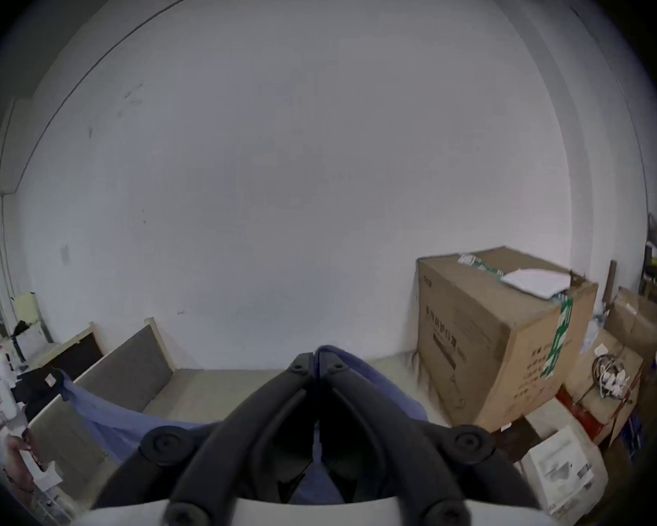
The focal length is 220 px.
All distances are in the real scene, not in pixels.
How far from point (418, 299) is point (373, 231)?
402 millimetres

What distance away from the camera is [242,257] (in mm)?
930

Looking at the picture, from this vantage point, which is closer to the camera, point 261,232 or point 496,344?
point 496,344

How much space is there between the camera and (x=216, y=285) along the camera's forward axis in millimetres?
961

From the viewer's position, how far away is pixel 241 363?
1.066 metres

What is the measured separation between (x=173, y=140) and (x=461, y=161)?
1400 mm

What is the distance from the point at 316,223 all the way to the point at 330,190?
0.494 ft

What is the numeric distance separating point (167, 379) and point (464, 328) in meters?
1.564

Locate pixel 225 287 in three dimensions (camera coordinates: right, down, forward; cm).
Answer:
(-49.8, 11.7, 96.2)

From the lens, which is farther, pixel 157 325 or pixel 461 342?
pixel 157 325

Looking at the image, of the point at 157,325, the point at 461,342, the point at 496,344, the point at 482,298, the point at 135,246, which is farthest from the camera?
the point at 157,325

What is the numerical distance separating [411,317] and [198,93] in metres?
1.572

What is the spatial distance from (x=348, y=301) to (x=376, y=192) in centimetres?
50.1

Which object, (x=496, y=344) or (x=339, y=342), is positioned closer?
(x=496, y=344)

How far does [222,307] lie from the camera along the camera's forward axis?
98.7 cm

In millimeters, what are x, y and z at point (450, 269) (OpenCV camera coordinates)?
(478, 24, 762)

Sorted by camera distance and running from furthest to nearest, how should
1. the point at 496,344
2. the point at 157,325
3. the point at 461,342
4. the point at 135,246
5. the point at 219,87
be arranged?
1. the point at 157,325
2. the point at 135,246
3. the point at 219,87
4. the point at 461,342
5. the point at 496,344

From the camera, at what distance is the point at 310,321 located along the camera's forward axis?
1.007 m

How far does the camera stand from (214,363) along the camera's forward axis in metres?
1.071

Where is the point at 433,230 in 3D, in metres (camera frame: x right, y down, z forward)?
(0.477, -0.148, 0.898)

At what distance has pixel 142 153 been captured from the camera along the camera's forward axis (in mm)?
782

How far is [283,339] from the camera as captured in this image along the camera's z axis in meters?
1.027

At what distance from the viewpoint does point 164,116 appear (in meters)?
0.741
